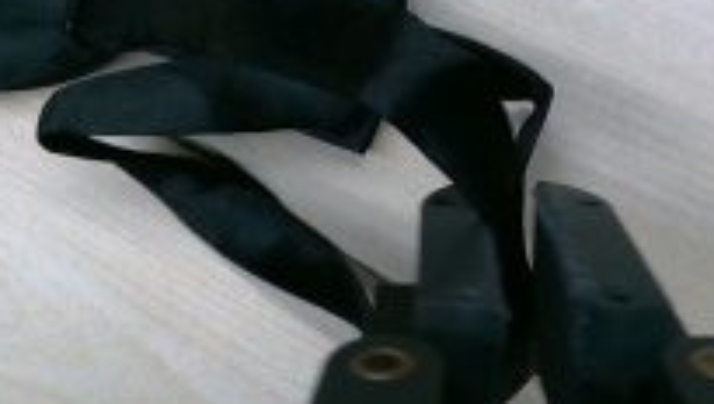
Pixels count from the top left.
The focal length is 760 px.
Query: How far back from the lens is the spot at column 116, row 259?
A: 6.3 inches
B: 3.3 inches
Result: A
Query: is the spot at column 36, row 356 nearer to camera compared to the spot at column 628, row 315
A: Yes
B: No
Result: B
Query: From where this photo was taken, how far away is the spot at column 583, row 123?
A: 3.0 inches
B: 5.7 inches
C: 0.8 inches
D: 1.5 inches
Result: B
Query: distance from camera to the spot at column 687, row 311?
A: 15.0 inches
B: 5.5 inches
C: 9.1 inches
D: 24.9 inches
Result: B
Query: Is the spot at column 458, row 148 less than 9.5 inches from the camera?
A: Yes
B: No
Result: A
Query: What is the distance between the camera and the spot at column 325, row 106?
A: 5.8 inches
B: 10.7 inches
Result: A
